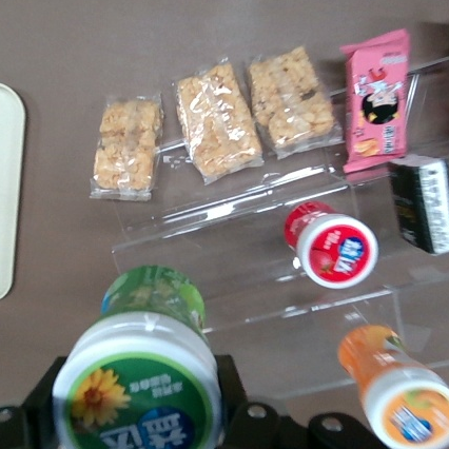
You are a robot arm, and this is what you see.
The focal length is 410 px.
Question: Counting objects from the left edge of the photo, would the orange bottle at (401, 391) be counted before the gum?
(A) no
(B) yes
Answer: A

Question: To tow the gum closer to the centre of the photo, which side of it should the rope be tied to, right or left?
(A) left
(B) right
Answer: B

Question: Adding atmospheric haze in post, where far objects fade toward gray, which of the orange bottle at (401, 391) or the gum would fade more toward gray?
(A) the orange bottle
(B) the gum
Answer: A

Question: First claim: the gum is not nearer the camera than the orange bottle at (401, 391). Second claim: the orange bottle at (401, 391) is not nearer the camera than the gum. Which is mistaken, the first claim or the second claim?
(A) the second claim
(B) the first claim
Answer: B

